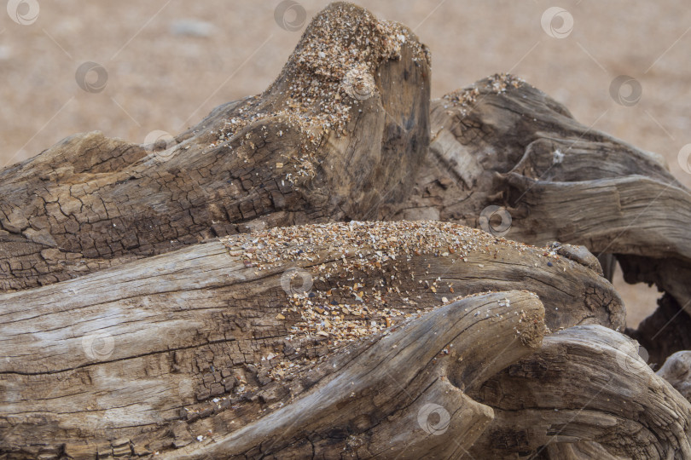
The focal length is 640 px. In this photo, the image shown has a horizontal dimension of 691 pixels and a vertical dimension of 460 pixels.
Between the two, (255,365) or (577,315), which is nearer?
(255,365)

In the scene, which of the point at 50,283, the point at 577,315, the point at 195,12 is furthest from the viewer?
the point at 195,12

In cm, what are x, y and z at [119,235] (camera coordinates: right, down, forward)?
(-121, 3, 343)

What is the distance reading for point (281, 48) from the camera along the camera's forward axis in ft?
38.5

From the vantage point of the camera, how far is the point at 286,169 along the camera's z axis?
3756 mm

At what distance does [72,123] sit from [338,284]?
8072mm

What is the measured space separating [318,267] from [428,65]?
75.9 inches

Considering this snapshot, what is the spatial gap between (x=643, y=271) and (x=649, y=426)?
7.56 ft

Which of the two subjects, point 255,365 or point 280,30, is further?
point 280,30

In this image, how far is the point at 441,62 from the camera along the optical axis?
11.6 metres

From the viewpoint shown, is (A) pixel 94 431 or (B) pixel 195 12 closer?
(A) pixel 94 431

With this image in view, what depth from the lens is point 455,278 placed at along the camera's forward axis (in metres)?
3.47

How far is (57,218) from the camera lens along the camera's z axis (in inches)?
132

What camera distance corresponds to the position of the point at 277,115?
3812mm

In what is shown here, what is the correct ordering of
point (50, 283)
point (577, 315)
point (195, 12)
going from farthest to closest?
point (195, 12) → point (577, 315) → point (50, 283)

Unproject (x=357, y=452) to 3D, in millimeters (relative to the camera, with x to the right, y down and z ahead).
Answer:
(50, 902, 2584)

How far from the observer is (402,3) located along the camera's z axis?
12.3 metres

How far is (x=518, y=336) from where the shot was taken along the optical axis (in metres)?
2.80

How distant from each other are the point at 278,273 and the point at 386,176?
1.46m

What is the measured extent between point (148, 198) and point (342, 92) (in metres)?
1.35

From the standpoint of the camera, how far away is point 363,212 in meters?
4.25

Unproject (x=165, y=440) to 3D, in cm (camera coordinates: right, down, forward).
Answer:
(-74, 86, 262)

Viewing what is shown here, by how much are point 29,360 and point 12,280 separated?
0.59 metres
